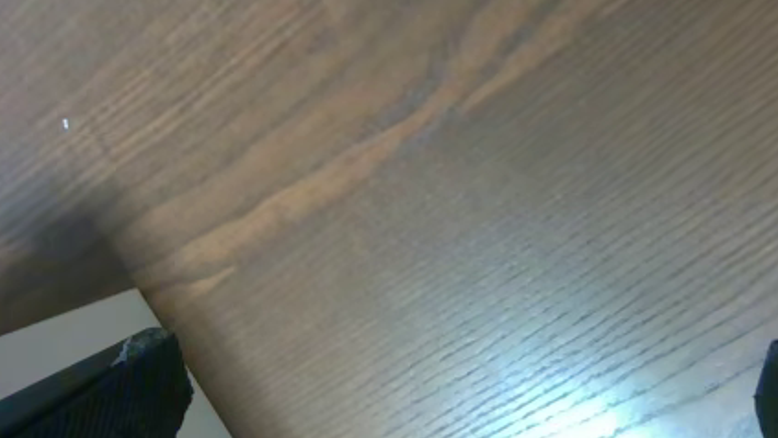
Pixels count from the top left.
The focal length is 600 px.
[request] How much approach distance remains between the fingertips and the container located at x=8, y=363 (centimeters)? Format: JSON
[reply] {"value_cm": 10.7}
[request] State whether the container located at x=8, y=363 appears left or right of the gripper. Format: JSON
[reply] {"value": "left"}
